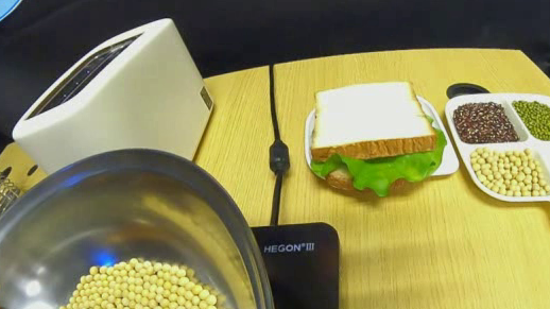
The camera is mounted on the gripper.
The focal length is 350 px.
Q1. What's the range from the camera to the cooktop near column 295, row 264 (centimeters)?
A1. about 20.5 centimeters

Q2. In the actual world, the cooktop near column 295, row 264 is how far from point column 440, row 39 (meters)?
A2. about 0.609 meters

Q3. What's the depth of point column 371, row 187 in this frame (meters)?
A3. about 0.256 meters

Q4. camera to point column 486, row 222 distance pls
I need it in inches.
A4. about 9.1 inches

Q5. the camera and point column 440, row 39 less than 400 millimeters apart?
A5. no

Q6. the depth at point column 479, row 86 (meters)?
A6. about 0.374 meters

